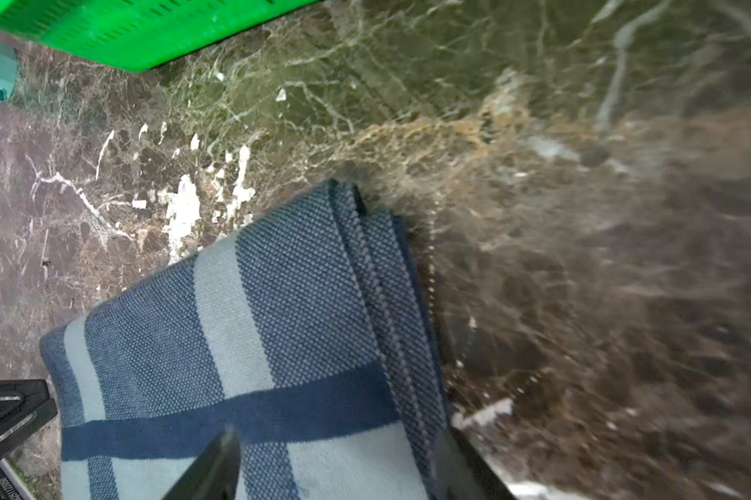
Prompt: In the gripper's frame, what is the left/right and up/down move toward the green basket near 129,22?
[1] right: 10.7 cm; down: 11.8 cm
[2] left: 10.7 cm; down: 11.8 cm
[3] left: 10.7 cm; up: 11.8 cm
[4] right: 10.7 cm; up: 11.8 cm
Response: 3

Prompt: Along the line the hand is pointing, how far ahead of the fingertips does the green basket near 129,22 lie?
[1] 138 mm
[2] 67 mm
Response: 1

